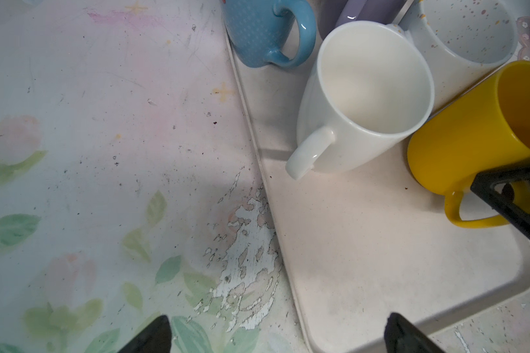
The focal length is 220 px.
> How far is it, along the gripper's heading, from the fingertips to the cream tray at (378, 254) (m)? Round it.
0.11 m
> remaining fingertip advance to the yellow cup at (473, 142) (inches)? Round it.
4 in
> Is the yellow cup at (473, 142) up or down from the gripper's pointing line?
up
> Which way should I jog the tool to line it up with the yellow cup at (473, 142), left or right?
right
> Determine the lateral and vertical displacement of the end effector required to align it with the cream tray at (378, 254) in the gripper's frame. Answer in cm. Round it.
10 cm to the right, 7 cm down
